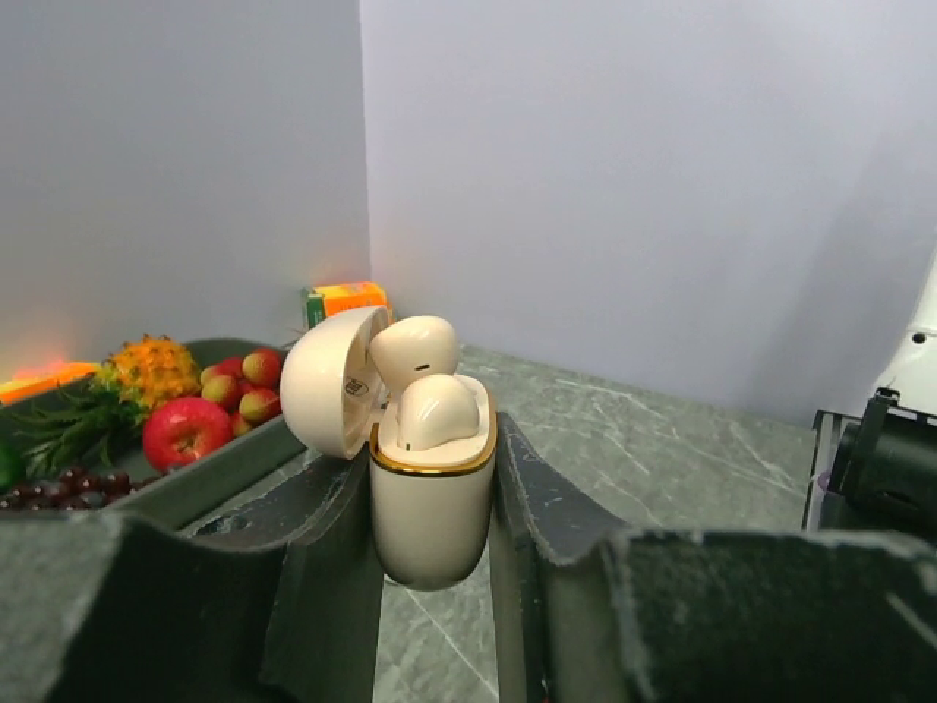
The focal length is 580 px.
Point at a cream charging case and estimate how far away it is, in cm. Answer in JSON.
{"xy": [431, 494], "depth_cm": 9.2}
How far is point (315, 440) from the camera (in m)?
0.10
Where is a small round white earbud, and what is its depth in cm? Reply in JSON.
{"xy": [437, 410], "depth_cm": 9.8}
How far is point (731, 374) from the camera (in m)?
0.72
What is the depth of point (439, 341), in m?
0.11
